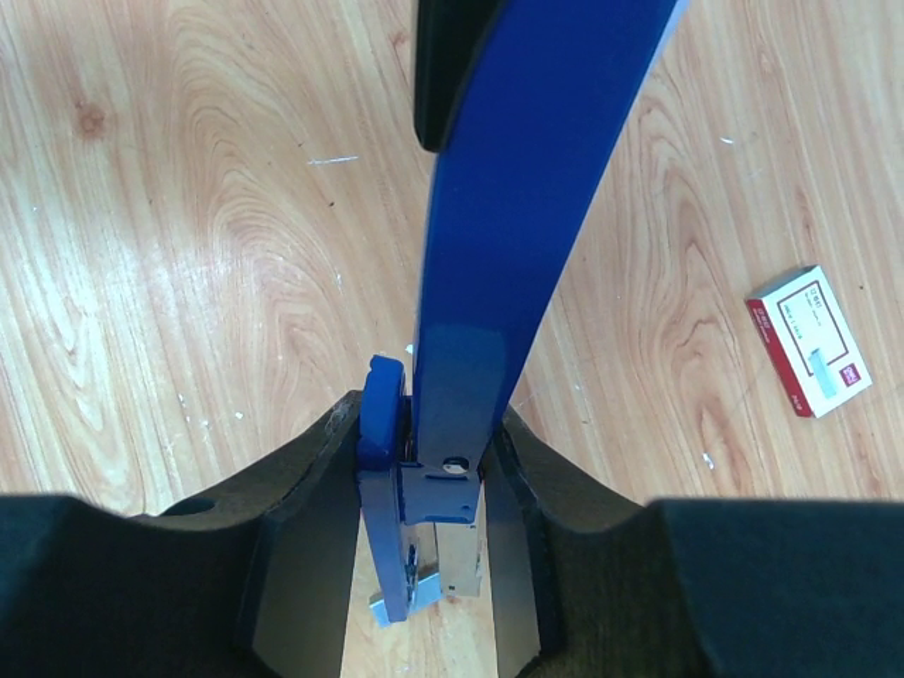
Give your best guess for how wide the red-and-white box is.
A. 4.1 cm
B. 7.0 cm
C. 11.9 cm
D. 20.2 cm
A
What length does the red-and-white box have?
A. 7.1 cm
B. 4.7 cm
A
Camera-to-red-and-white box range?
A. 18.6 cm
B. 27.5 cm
B
